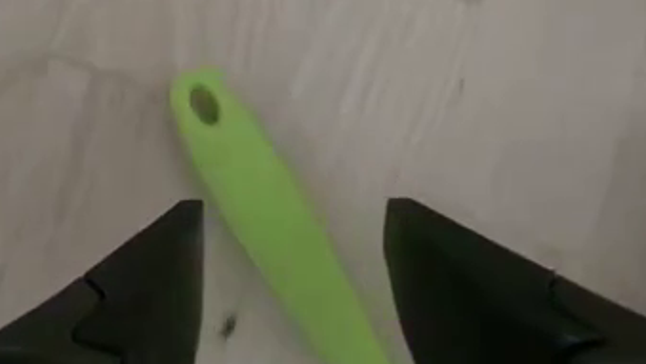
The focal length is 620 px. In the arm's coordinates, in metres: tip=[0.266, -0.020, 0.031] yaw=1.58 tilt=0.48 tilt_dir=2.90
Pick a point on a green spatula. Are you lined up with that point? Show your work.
Green spatula: pixel (244, 174)
Where the gripper would land: (259, 215)
Gap right in the image ~ -0.004 m
Gap up in the image ~ 0.009 m
Image right, in the arm's axes = (cos(yaw), sin(yaw)) = (cos(1.58), sin(1.58)) = (-0.009, 1.000)
Image up, in the arm's axes = (-sin(yaw), cos(yaw)) = (-1.000, -0.009)
Move = gap right * image right + gap up * image up = -0.004 * (-0.009, 1.000) + 0.009 * (-1.000, -0.009) = (-0.009, -0.004) m
Goal = tip + move = (0.266, -0.020) + (-0.009, -0.004) = (0.257, -0.024) m
Length of the move = sqrt((-0.009)**2 + (-0.004)**2) = 0.010 m
Lined up (within 0.02 m)? 0.010 < 0.02, so yes
